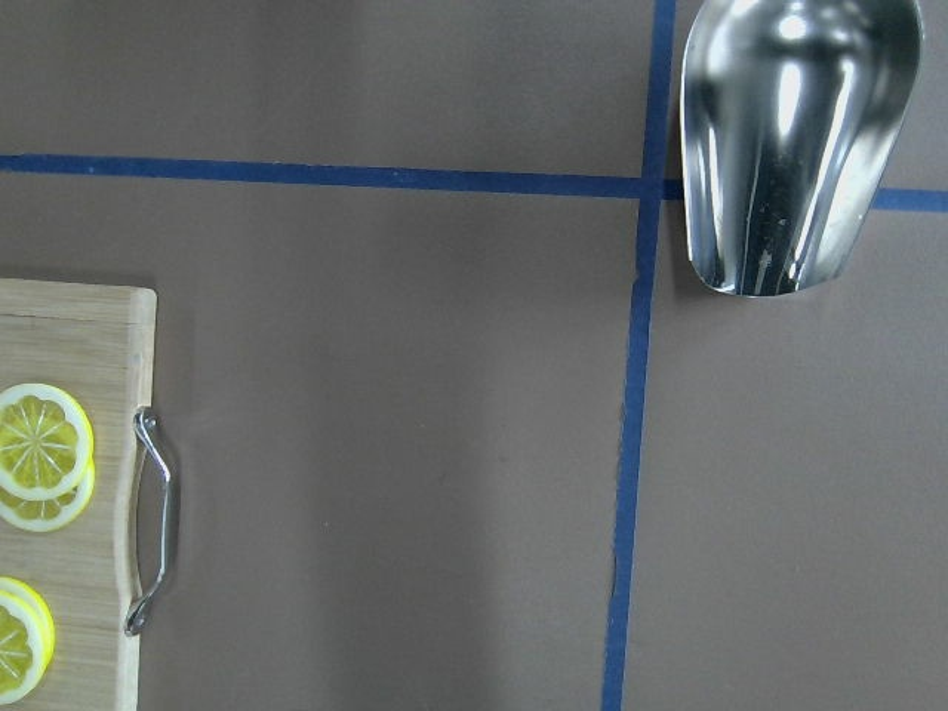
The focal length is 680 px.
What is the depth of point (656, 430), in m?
0.338
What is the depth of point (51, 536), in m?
0.349
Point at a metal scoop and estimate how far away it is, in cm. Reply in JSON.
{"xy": [791, 134], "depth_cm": 30.1}
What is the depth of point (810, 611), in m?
0.335
